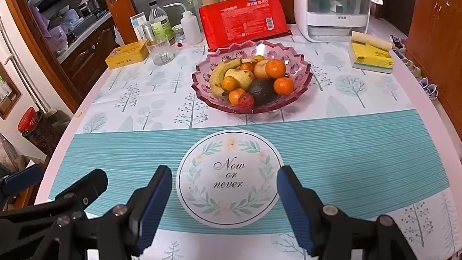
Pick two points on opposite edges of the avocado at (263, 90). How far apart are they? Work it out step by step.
Real size: about 5.2 cm
Edges: (250, 93), (273, 89)
Size in pixels = sqrt((273 - 250)^2 + (93 - 89)^2) = 23 px
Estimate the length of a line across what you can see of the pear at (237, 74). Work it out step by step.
Real size: about 6.1 cm
Edges: (230, 69), (251, 83)
Size in pixels = sqrt((251 - 230)^2 + (83 - 69)^2) = 25 px
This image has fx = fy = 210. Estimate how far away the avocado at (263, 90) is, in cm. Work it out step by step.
Depth = focal length * real size / size in pixels = 210 * 5.2 / 23 = 47.5 cm
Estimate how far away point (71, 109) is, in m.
1.257
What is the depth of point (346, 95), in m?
0.445
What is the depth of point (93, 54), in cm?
148.8
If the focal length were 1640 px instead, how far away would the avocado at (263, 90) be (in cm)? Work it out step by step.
Depth = focal length * real size / size in pixels = 1640 * 5.2 / 23 = 370.8 cm
